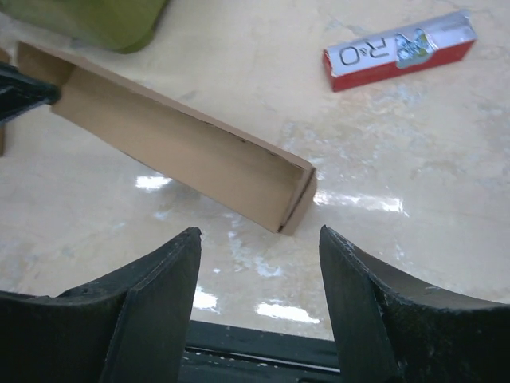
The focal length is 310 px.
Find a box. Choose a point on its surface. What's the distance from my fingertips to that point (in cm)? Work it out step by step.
Where the fingertips would meet: pixel (258, 234), depth: about 14.9 cm
Box: pixel (436, 41), depth: about 40.2 cm
Forward = object depth - fingertip depth = 40.2 - 14.9 = 25.3 cm
Right of the fingertips: about 22.9 cm
Down from the fingertips: about -21.8 cm
Straight-line distance = sqrt(forward^2 + right^2 + down^2) = sqrt(25.3^2 + 22.9^2 + (-21.8)^2) = 40.5 cm
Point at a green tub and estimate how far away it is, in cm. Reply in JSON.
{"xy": [119, 25], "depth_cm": 44.2}
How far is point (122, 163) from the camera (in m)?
0.487
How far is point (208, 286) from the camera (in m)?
0.440
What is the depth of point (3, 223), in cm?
50.2
